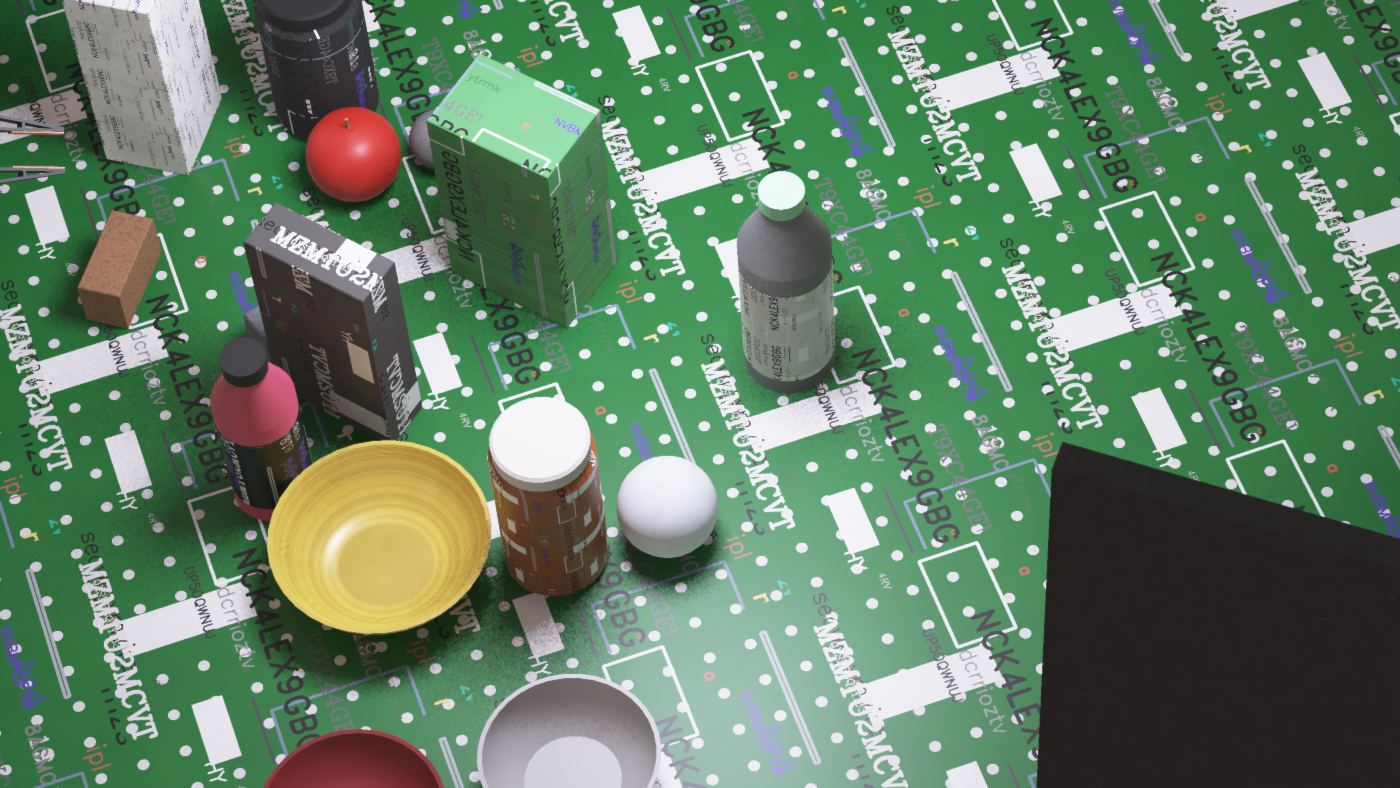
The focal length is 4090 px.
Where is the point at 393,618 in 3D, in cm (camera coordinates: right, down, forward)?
(-20.0, 14.7, 267.2)

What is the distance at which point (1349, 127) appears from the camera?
286.2 centimetres

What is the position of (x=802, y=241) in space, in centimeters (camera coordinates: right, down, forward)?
(6.6, -9.8, 264.0)

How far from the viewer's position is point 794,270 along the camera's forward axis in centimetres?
264.8

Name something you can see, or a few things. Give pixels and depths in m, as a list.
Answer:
- ball [667, 506]: 2.645 m

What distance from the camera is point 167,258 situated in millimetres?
2848

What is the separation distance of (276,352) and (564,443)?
0.868ft

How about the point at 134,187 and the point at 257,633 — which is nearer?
the point at 257,633

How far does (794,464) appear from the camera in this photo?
2732 mm

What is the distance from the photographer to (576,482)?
258.2 centimetres

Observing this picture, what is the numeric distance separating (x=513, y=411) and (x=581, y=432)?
1.84 inches

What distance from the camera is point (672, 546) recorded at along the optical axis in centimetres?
265.7

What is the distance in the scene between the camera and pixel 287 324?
2.70 m

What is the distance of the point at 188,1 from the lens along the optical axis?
9.213ft

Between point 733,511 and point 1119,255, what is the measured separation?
332 millimetres

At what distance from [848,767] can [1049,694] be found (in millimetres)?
812

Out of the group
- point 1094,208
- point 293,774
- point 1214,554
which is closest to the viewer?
point 1214,554

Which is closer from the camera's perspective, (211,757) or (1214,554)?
(1214,554)
